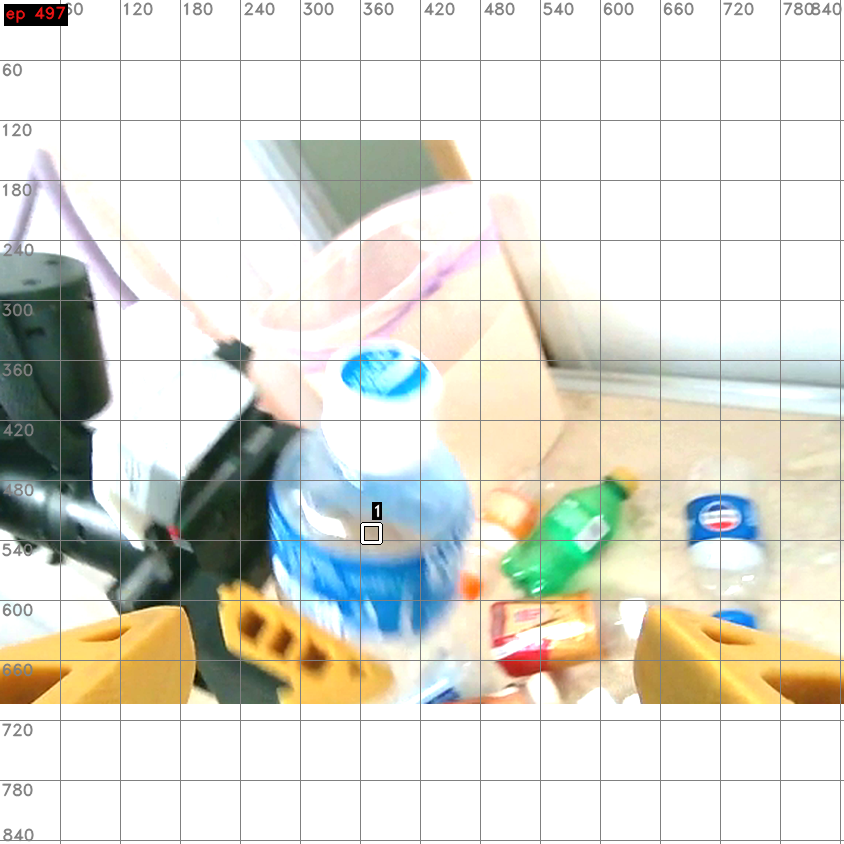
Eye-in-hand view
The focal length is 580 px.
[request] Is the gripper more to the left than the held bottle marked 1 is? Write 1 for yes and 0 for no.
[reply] 0
